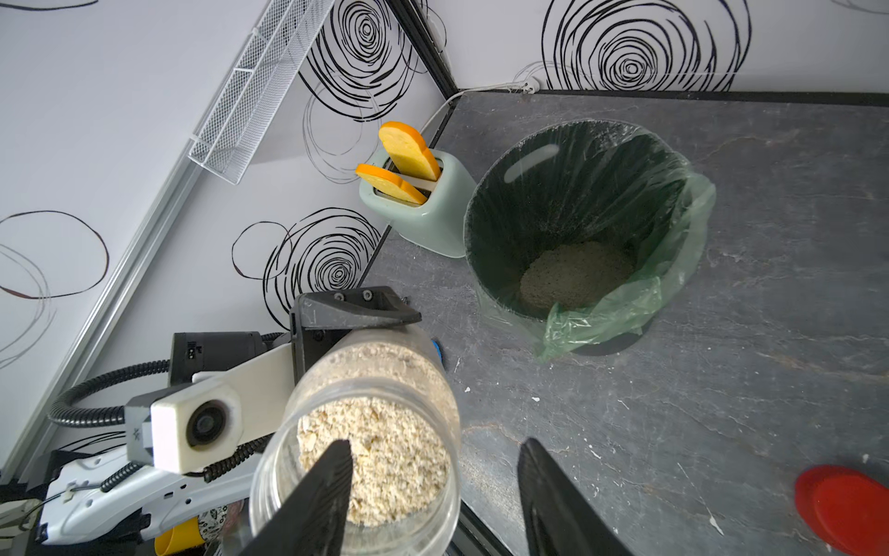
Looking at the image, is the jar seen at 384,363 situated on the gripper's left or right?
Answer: My answer: left.
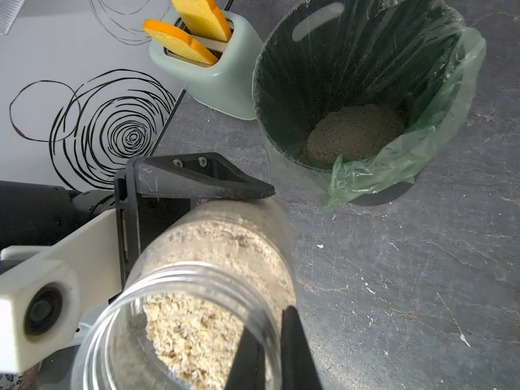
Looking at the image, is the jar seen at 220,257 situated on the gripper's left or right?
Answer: My answer: left.
